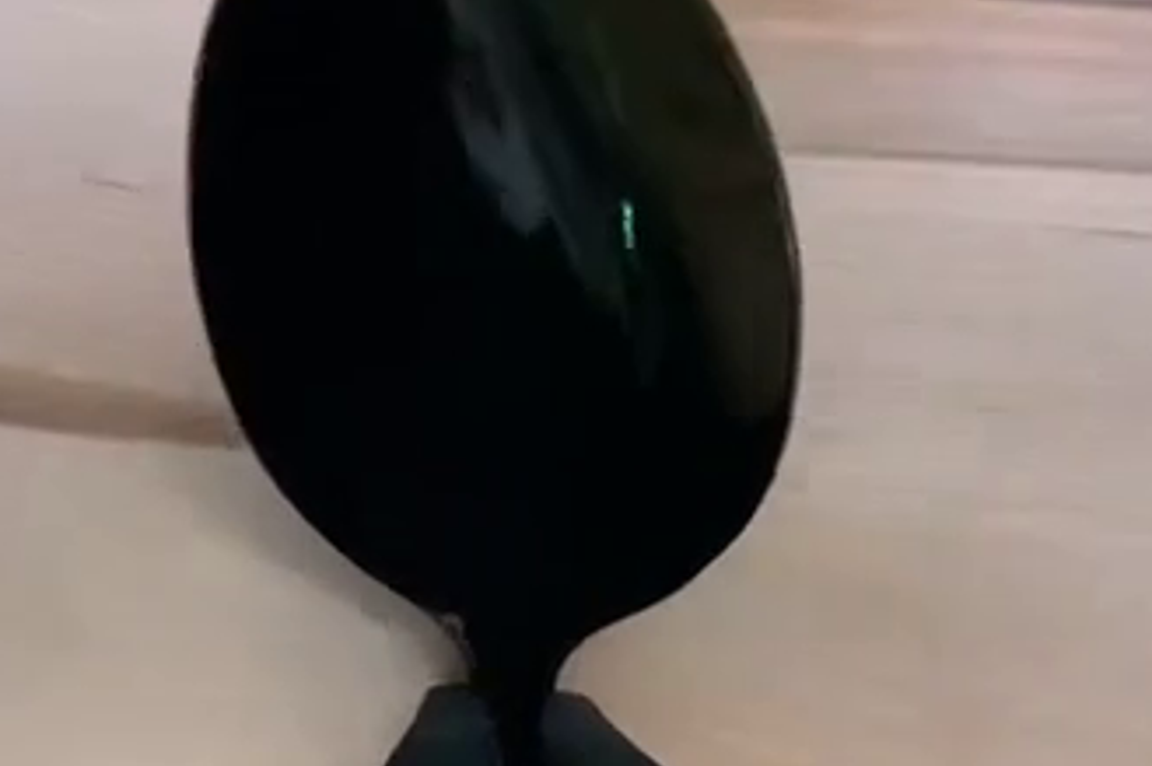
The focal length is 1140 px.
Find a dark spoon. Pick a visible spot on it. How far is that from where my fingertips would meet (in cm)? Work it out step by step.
Where the fingertips would meet: at (529, 751), depth ≈ 11.0 cm
Dark spoon: at (498, 257), depth ≈ 8.7 cm
Ahead = object depth − fingertip depth = 8.7 − 11.0 = -2.3 cm
Right of the fingertips ≈ -0.4 cm
Down from the fingertips ≈ -4.2 cm
Straight-line distance = √(ahead² + right² + down²) = √((-2.3)² + (-0.4)² + (-4.2)²) = 4.8 cm
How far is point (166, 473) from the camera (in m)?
0.11
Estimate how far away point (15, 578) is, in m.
0.11
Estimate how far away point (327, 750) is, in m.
0.12
